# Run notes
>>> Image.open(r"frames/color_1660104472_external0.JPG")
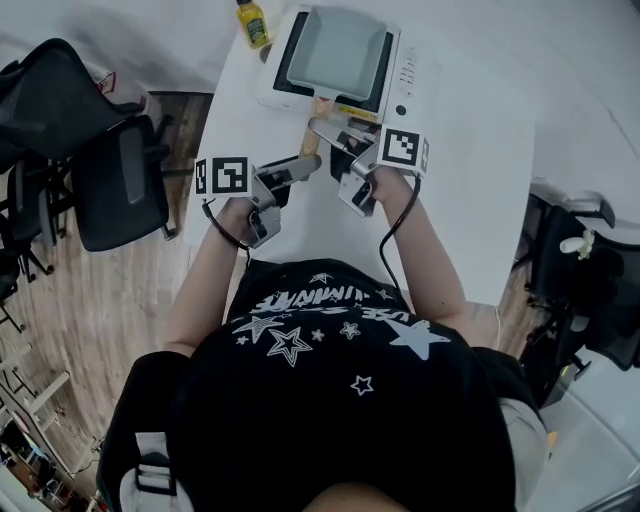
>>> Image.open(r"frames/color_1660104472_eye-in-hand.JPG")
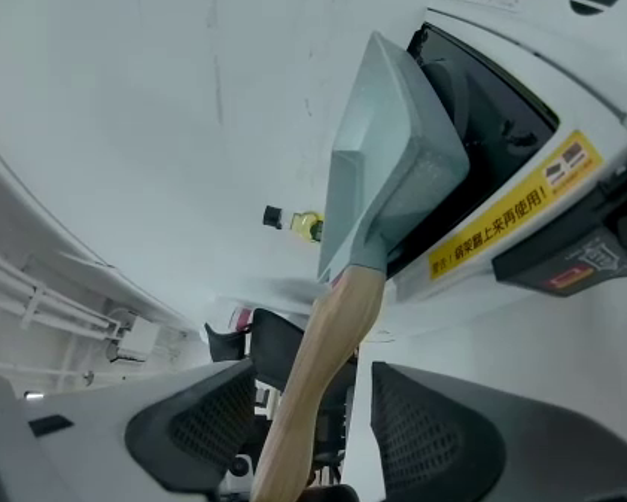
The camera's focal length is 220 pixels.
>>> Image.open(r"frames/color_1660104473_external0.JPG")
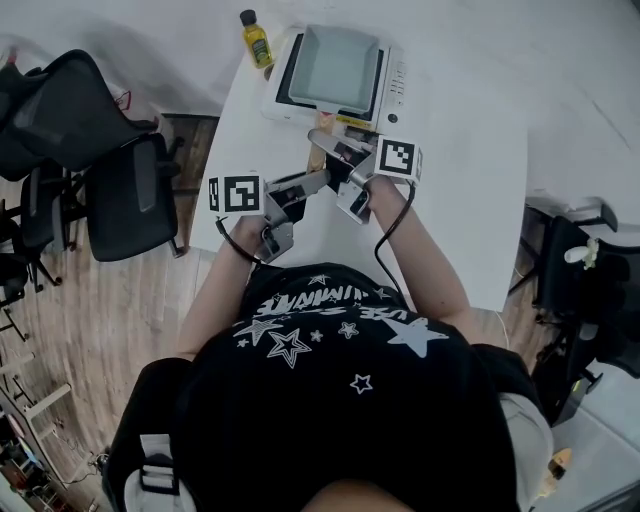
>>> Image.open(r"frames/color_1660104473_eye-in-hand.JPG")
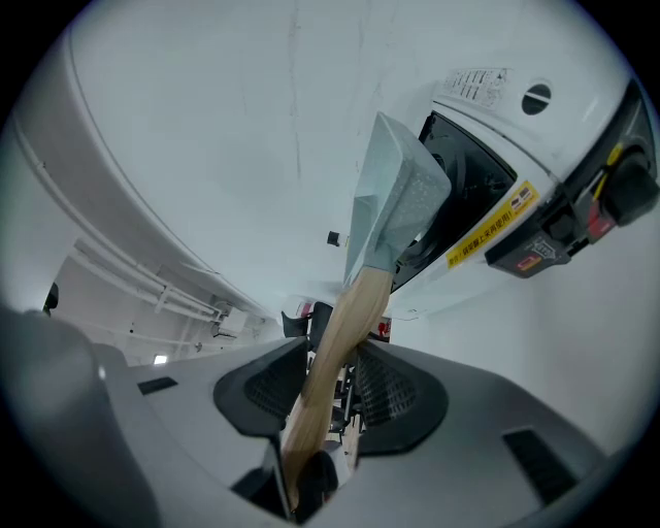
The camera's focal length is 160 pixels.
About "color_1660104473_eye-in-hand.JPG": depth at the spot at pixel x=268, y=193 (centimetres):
43
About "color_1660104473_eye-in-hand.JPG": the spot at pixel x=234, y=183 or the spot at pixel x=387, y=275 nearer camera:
spot at pixel x=387, y=275
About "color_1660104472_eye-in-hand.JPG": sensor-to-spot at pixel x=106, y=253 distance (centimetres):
110
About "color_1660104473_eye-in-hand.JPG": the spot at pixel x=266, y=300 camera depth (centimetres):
214
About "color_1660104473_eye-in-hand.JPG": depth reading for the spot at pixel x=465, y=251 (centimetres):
10
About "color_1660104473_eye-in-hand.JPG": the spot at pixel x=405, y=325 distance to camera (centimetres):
30
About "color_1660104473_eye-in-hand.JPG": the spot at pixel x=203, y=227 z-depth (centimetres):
70
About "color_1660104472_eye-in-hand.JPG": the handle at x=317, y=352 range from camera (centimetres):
10
